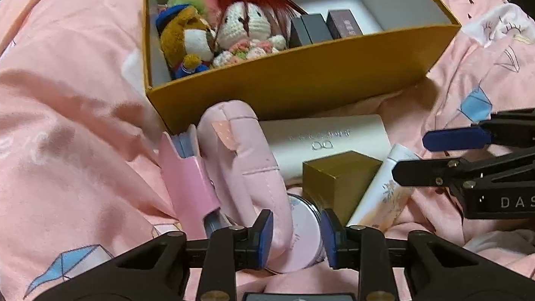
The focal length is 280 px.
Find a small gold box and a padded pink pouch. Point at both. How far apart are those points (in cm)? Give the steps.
Small gold box: at (338, 176), depth ~ 21.0 cm
Padded pink pouch: at (240, 153), depth ~ 19.5 cm
Gap in the image plane ~ 7.3 cm
Depth gap = 21.0 - 19.5 = 1.5 cm
Total distance = sqrt(gap in the image plane**2 + depth gap**2) = sqrt(7.3**2 + 1.5**2) = 7.5 cm
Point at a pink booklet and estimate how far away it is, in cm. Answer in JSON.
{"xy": [187, 176], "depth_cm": 19.4}
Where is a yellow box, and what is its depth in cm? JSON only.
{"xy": [297, 78], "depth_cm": 23.2}
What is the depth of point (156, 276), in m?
0.066
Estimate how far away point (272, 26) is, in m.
0.280
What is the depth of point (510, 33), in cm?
36.2
